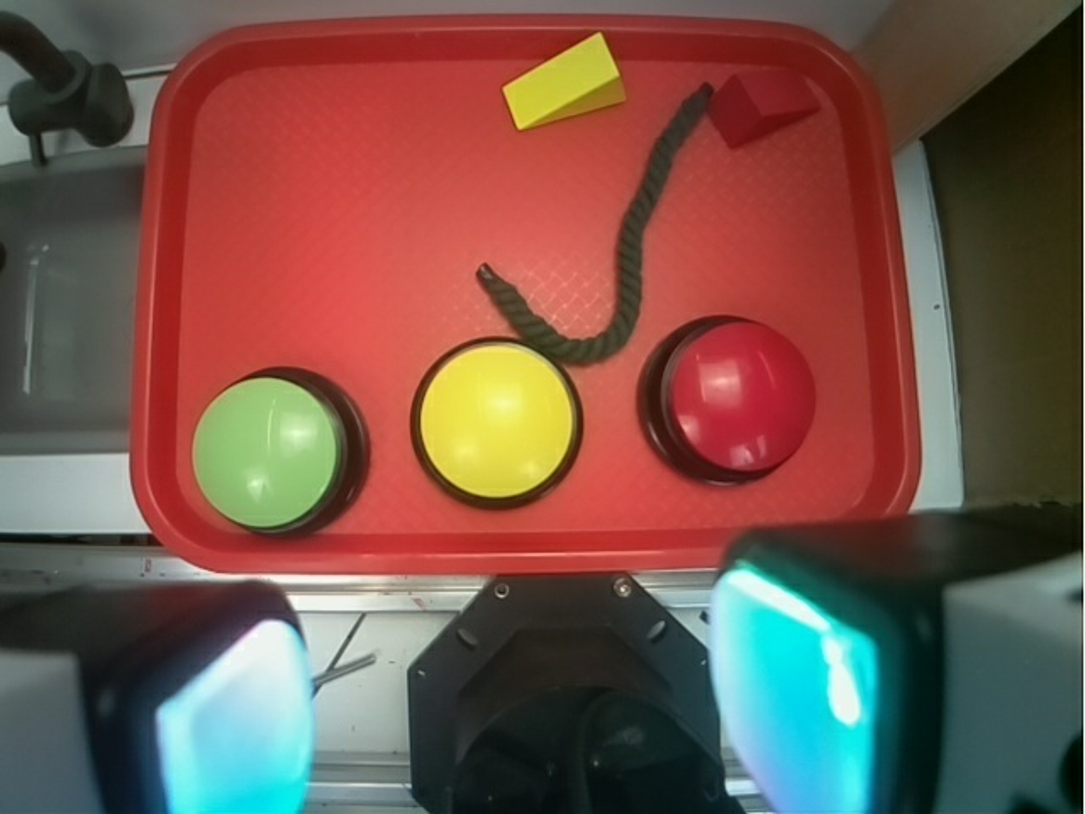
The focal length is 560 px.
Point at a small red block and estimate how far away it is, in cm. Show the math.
Pixel: (758, 109)
Endpoints: (749, 74), (774, 132)
Apparent size = sqrt((774 - 749)^2 + (132 - 74)^2) = 63 px
True size: about 3.4 cm
Distance from the camera = focal length * true size / apparent size = 560 * 3.4 / 63 = 30.2 cm
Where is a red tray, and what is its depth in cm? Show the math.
Pixel: (509, 187)
Endpoints: (139, 296), (906, 296)
Apparent size = 906 - 139 = 767 px
True size: about 41.2 cm
Distance from the camera = focal length * true size / apparent size = 560 * 41.2 / 767 = 30.1 cm
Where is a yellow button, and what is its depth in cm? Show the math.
Pixel: (497, 419)
Endpoints: (437, 364), (554, 480)
Apparent size = sqrt((554 - 437)^2 + (480 - 364)^2) = 165 px
True size: about 7.8 cm
Distance from the camera = focal length * true size / apparent size = 560 * 7.8 / 165 = 26.5 cm
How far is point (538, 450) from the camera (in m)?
0.262
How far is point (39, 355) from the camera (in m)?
0.300
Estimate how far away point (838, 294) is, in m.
0.305
